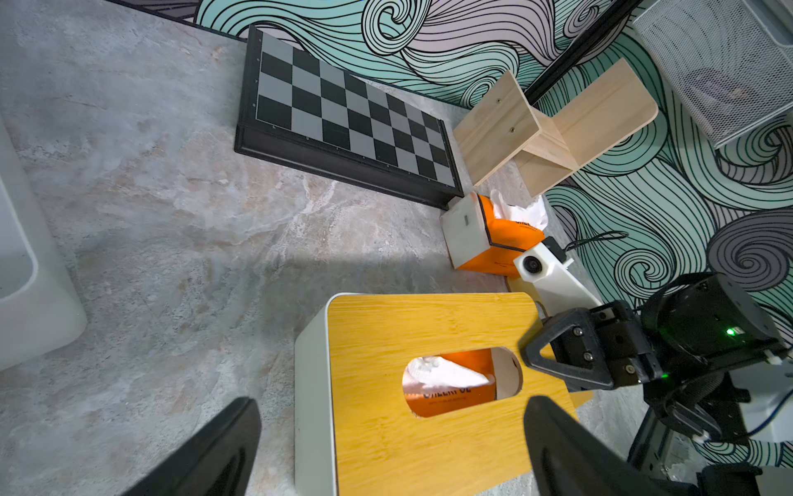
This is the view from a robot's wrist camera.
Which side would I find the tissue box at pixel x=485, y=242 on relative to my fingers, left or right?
Right.

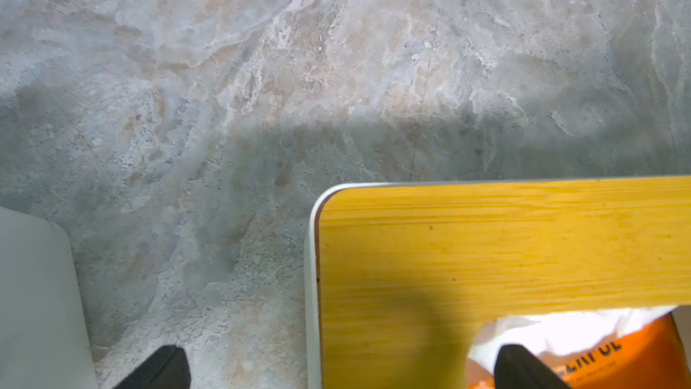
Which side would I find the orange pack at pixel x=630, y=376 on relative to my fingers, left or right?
Right.

